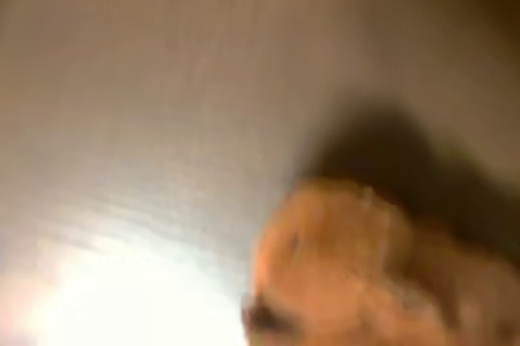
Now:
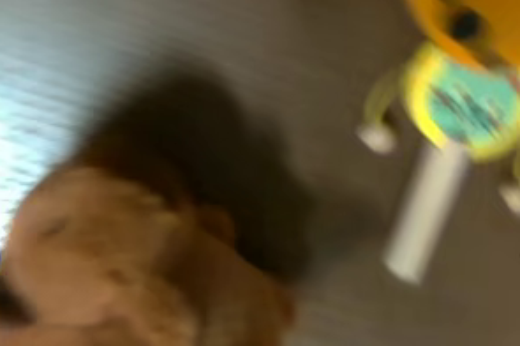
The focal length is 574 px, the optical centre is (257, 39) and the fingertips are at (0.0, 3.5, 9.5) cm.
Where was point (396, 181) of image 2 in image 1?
out of view
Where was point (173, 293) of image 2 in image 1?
[412, 287]
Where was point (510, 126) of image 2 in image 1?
out of view
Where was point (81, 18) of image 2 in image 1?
[278, 79]
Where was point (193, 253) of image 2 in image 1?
[421, 252]
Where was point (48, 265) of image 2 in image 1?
[296, 280]
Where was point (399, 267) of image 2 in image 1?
out of view
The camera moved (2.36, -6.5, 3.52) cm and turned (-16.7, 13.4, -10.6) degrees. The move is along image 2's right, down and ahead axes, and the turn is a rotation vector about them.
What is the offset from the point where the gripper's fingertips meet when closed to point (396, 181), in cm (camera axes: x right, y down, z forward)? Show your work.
In image 1: out of view, so can't triangulate
Depth ≈ 23.3 cm
Right of the camera = (x − centre x) × depth ÷ focal length = (396 − 257) × 23.3 ÷ 574 = 5.6 cm
Down from the camera = (y − centre y) × depth ÷ focal length = (181 − 39) × 23.3 ÷ 574 = 5.8 cm
Offset = (right, down, depth) − fingertips = (5.6, 5.8, 23.3) − (0.0, 3.5, 9.5) = (5.6, 2.3, 13.8) cm
Between the fingers? no
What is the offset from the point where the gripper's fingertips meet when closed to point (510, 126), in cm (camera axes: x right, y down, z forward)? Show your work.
In image 1: out of view, so can't triangulate
Depth ≈ 22.7 cm
Right of the camera = (x − centre x) × depth ÷ focal length = (510 − 257) × 22.7 ÷ 574 = 10.0 cm
Down from the camera = (y − centre y) × depth ÷ focal length = (126 − 39) × 22.7 ÷ 574 = 3.4 cm
Offset = (right, down, depth) − fingertips = (10.0, 3.4, 22.7) − (0.0, 3.5, 9.5) = (10.0, -0.1, 13.2) cm
Between the fingers? no
